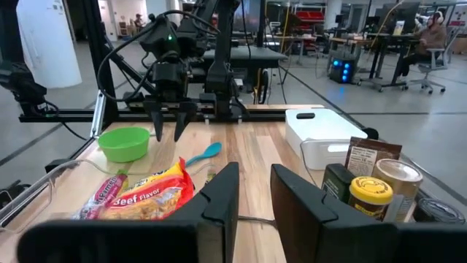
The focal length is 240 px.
Query: Is it false that the yellow-lidded jar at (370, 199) sits left of the photo's centre? Format: JSON
Result: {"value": "yes"}
Query: To bring the ramen packet at (159, 193) horizontally closer to the yellow-lidded jar, is moving it leftward in the image the wrong way? Format: JSON
Result: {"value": "yes"}
Query: Suppose you trimmed away the right half of the picture. Would most of the ramen packet at (159, 193) remain? Format: JSON
Result: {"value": "yes"}
